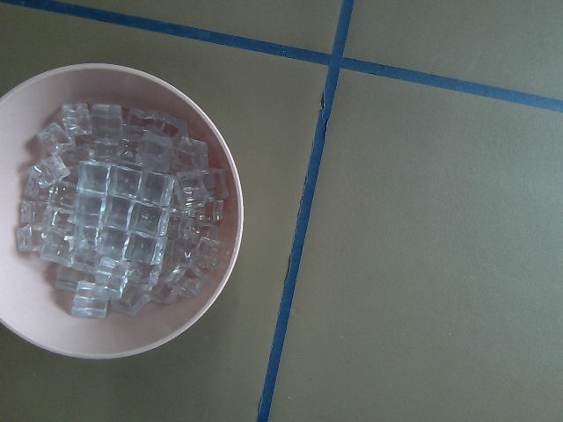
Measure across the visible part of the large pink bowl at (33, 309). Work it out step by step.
Actual span ≈ 20.0 cm
Opposite edges: (121, 67), (121, 356)
Span in pixels = 356 − 67 = 289 px
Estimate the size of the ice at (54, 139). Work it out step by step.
Actual span ≈ 2.1 cm
Opposite edges: (44, 129), (63, 149)
Span in pixels = √((63 − 44)² + (149 − 129)²) = 28 px
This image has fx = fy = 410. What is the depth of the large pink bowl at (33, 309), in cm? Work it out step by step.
Depth = focal length × actual span / span in pixels = 410 × 20.0 / 289 = 28.4 cm
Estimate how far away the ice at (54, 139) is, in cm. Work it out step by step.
Depth = focal length × actual span / span in pixels = 410 × 2.1 / 28 = 30.8 cm
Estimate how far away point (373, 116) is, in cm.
36.6
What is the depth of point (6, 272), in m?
0.31
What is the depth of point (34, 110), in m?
0.30
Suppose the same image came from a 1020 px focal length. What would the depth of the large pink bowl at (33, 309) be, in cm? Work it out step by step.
Depth = focal length × actual span / span in pixels = 1020 × 20.0 / 289 = 70.6 cm
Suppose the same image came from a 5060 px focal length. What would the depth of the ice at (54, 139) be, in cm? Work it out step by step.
Depth = focal length × actual span / span in pixels = 5060 × 2.1 / 28 = 379.5 cm
